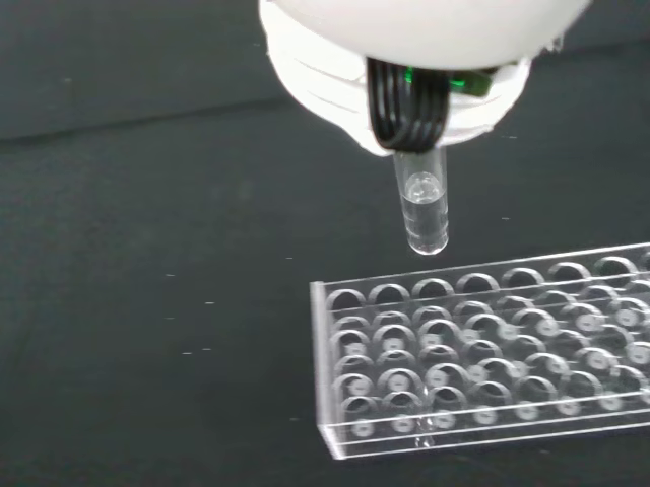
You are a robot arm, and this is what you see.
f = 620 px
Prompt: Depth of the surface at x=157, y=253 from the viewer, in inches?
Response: 18.1

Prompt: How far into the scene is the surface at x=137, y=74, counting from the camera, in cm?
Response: 56.7

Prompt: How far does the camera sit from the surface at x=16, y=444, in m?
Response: 0.393

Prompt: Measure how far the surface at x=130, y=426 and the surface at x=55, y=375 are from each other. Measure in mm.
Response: 68

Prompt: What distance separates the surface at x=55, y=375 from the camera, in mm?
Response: 416

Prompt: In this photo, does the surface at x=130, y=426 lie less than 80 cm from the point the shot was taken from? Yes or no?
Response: Yes

